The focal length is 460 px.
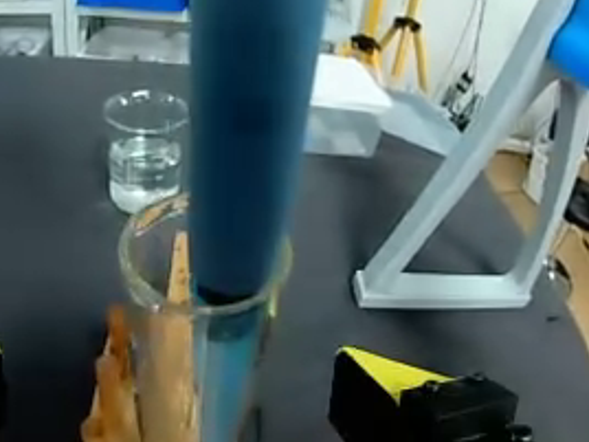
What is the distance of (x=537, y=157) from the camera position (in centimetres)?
204.0

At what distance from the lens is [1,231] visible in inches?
12.02

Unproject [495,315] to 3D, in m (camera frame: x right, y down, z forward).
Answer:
(0.171, 0.078, 0.355)

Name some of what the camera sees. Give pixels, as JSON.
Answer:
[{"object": "small glass beaker", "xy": [146, 148]}, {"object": "clear glass test tube", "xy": [168, 427]}]

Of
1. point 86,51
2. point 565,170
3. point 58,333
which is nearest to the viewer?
point 58,333

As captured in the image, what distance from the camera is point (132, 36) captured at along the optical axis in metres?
1.85

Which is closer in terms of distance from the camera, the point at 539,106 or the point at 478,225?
the point at 478,225

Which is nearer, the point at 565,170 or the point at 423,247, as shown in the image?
the point at 565,170

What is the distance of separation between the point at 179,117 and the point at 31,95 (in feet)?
0.88

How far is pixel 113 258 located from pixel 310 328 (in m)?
0.15

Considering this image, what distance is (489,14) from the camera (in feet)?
7.37

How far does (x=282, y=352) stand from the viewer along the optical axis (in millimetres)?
290

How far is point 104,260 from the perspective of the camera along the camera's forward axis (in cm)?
31.3

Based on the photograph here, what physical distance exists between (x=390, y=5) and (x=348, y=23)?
47.6 centimetres

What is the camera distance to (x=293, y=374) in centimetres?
28.0

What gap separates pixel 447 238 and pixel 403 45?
1.64 metres

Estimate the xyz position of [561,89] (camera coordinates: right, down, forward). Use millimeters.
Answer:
(181, -78, 259)

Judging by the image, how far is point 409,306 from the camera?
13.49 inches
